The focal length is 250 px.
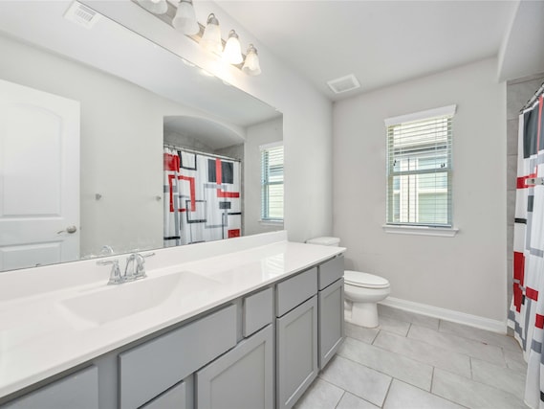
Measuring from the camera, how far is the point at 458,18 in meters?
1.83

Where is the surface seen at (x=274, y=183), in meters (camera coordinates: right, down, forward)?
(0.02, -0.18, 2.08)

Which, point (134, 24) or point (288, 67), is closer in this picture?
point (134, 24)

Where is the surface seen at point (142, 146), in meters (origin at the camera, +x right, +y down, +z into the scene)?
(-0.66, -0.30, 1.24)

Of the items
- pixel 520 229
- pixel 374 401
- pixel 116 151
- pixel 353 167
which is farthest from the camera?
pixel 353 167

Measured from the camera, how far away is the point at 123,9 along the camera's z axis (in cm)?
116

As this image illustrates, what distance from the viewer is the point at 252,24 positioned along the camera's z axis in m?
1.81

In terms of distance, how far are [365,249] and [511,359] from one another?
135 centimetres

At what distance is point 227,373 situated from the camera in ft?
3.10

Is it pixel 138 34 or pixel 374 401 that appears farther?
pixel 374 401

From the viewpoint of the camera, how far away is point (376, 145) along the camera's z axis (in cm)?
282

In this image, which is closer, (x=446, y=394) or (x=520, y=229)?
(x=446, y=394)

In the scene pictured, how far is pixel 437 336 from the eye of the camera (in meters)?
2.20

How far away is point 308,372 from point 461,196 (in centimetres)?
212

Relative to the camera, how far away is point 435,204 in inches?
101

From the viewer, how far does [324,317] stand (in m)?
1.65

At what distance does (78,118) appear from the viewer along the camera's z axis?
1.02 metres

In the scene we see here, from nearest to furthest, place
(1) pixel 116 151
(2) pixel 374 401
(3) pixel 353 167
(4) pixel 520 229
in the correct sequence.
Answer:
(1) pixel 116 151, (2) pixel 374 401, (4) pixel 520 229, (3) pixel 353 167

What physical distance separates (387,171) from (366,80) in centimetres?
97

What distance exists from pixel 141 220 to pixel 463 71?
302 centimetres

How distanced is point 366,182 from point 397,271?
1010 millimetres

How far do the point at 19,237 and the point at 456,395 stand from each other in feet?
7.78

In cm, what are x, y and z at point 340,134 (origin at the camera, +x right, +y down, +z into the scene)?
(82, -84, 305)
